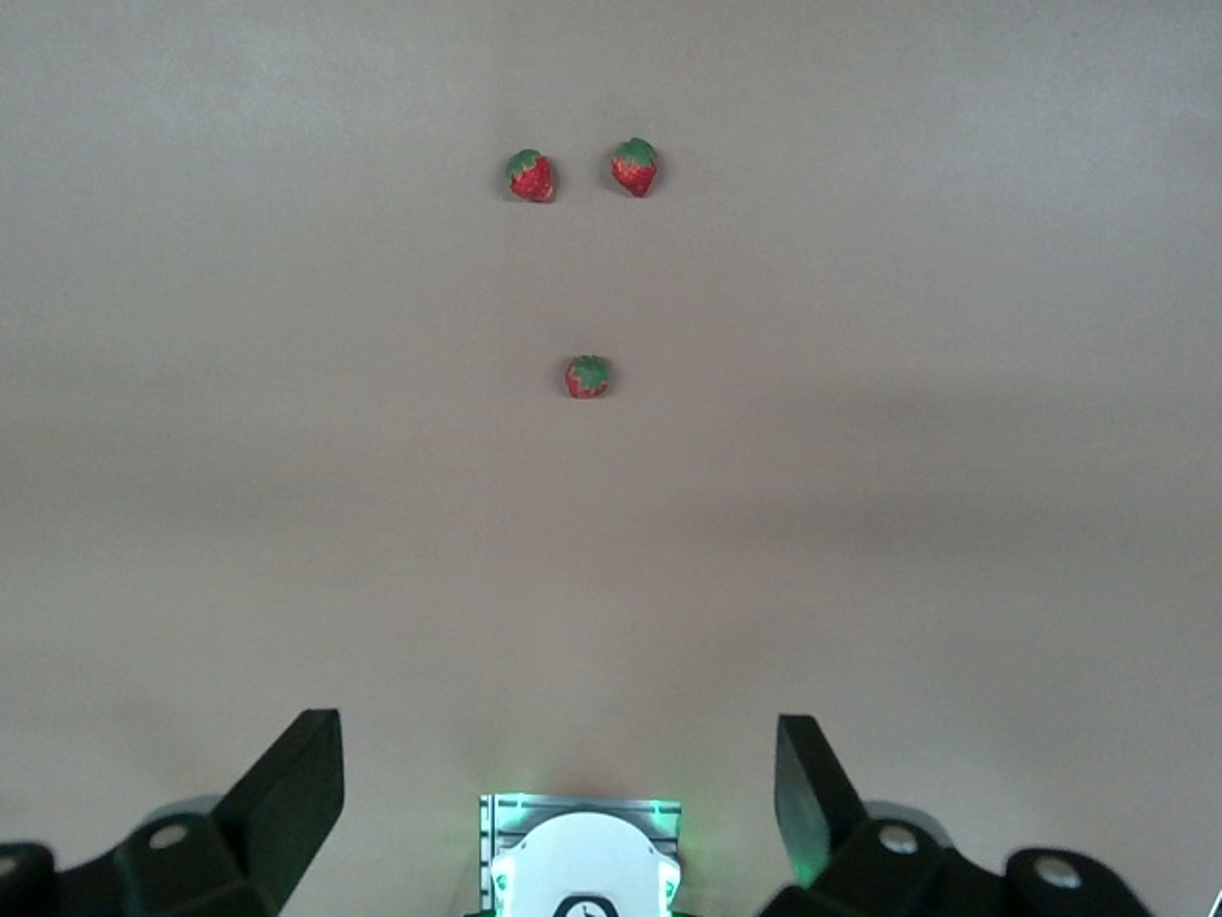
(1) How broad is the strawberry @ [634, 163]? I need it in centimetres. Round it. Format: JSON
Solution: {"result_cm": 3}
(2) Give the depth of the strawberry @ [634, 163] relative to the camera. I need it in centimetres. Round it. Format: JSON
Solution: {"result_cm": 50}
